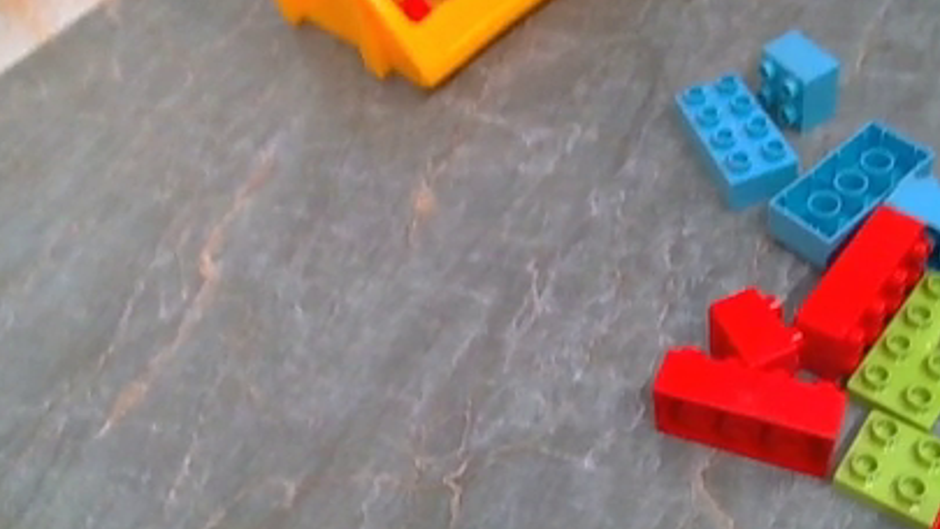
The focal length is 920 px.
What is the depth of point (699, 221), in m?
0.407
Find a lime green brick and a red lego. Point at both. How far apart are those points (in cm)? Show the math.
Lime green brick: pixel (901, 469), depth ≈ 31.2 cm
Red lego: pixel (778, 418), depth ≈ 31.0 cm
Offset across the image ≈ 4.7 cm
Depth offset = 31.2 − 31.0 = 0.2 cm
Straight-line distance = √(offset across the image² + depth offset²) = √(4.7² + 0.2²) = 4.7 cm
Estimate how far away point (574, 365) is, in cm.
37.6
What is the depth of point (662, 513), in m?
0.331
